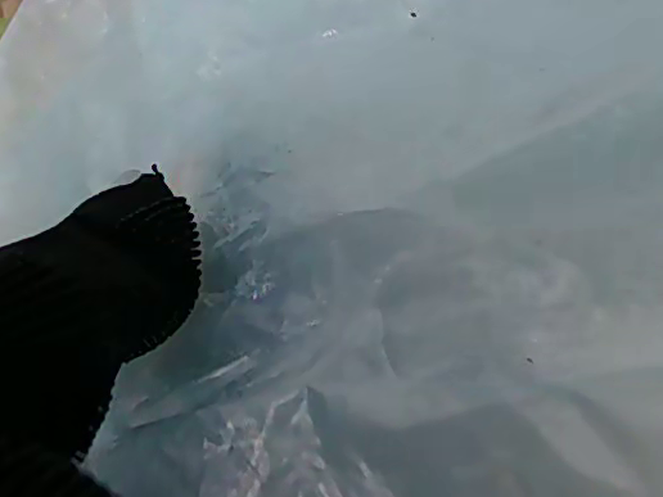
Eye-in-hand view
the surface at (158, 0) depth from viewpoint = 14.5 centimeters
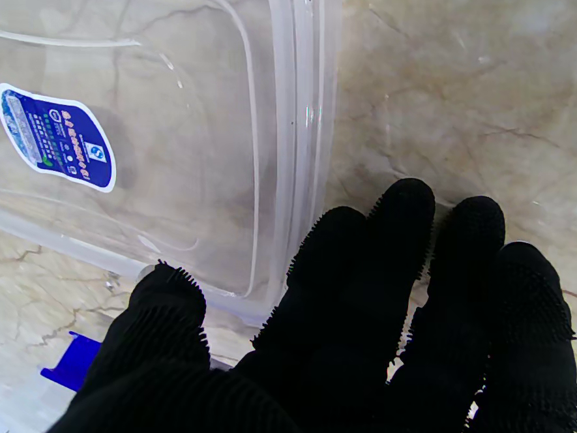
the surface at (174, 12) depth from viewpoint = 11.3 centimeters
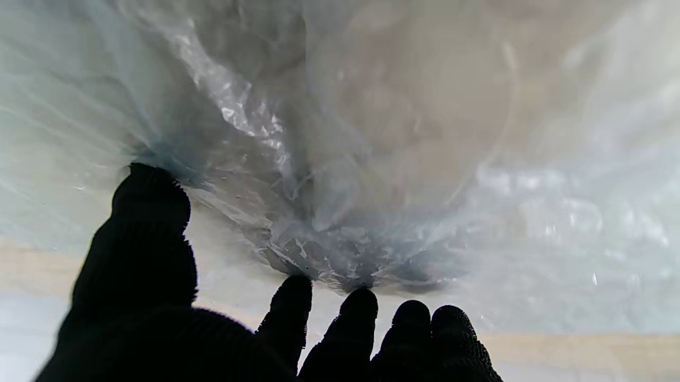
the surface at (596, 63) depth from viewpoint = 5.7 centimeters
